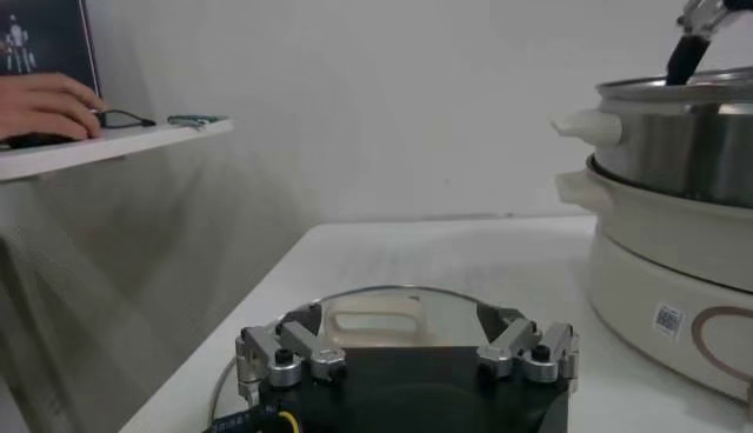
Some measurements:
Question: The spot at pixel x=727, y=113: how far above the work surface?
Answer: 20.3 cm

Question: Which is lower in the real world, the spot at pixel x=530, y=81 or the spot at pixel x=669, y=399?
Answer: the spot at pixel x=669, y=399

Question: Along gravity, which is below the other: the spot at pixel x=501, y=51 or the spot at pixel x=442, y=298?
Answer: the spot at pixel x=442, y=298

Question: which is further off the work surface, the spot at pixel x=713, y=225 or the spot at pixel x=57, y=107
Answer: the spot at pixel x=57, y=107

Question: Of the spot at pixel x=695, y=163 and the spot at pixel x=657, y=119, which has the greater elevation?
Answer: the spot at pixel x=657, y=119

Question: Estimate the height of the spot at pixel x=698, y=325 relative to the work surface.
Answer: 5.8 cm

